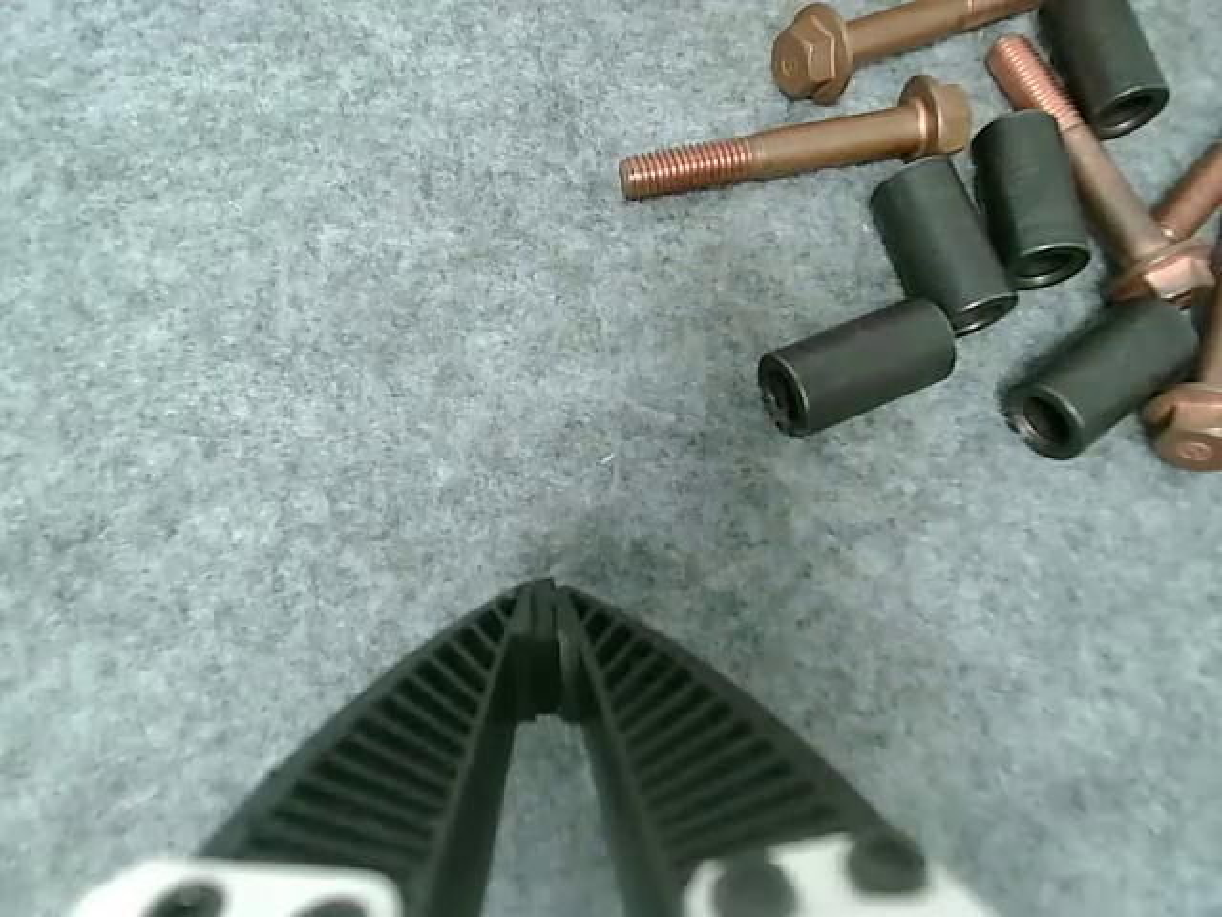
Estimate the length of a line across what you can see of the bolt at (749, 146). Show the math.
Real span ≈ 7.6 cm
Endpoints: (619, 169), (969, 108)
Span in pixels = √((969 − 619)² + (169 − 108)²) = 355 px
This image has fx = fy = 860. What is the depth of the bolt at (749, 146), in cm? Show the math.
Depth = focal length × real span ÷ span in pixels = 860 × 7.6 ÷ 355 = 18.4 cm
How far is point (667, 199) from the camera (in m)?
0.191
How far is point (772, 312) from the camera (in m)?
0.184
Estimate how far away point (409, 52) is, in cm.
20.1
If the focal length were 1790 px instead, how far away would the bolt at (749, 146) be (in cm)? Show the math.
Depth = focal length × real span ÷ span in pixels = 1790 × 7.6 ÷ 355 = 38.3 cm
